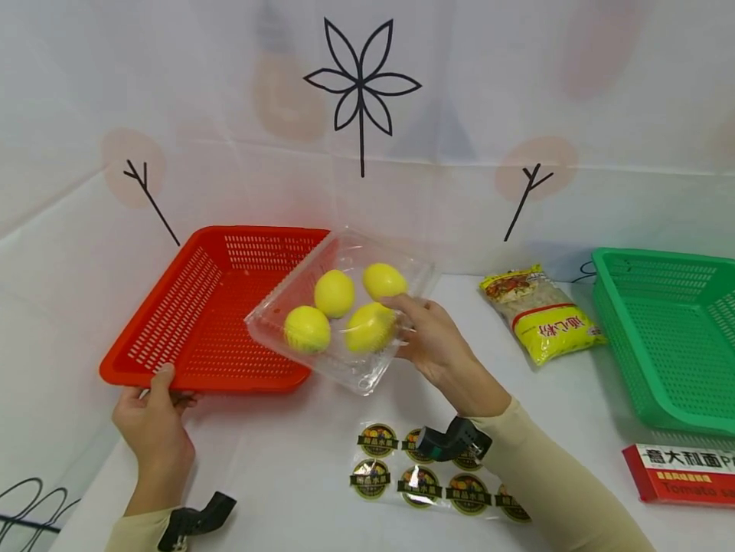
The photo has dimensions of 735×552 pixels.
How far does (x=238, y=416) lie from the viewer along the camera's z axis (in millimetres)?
524

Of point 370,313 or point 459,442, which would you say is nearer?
point 459,442

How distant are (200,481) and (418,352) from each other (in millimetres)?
325

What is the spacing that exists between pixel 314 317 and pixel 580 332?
0.43 meters

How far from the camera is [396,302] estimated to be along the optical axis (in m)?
0.40

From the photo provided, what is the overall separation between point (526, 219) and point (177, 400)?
1.975 ft

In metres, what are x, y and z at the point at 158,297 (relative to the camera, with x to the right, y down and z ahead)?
(-0.321, 0.036, 0.568)

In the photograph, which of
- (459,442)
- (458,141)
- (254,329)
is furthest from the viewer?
(458,141)

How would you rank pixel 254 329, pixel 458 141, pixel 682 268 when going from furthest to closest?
1. pixel 682 268
2. pixel 458 141
3. pixel 254 329

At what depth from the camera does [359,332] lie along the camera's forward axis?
0.44m

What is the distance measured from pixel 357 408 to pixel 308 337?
0.17 m

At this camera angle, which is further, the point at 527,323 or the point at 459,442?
the point at 527,323

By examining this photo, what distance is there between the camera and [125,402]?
16.94 inches

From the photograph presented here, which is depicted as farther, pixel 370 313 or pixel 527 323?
pixel 527 323

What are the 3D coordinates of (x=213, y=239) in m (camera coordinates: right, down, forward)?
(-0.287, -0.075, 0.688)

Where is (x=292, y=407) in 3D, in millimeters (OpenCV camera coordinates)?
(-109, 213, 531)

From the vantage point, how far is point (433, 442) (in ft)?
1.12

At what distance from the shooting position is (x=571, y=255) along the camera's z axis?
65.6 cm

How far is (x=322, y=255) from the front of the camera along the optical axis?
0.50 metres

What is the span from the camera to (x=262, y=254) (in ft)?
2.39

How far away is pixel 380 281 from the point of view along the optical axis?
1.605 ft

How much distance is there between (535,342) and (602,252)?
8.58 inches

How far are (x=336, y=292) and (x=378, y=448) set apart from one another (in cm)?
23.8
